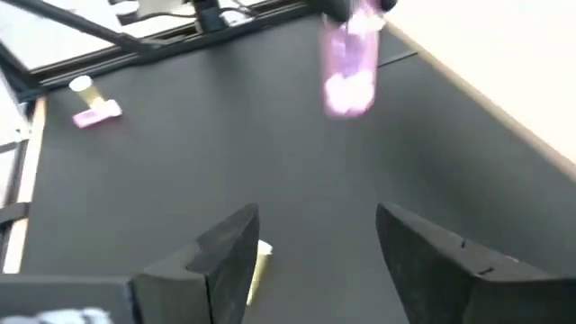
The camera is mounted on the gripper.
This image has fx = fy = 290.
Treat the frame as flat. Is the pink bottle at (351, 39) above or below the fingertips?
Above
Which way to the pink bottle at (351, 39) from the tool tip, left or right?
Right
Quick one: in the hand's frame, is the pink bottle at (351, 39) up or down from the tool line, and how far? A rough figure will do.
0.06 m up
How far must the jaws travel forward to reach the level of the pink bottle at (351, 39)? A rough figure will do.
0.04 m
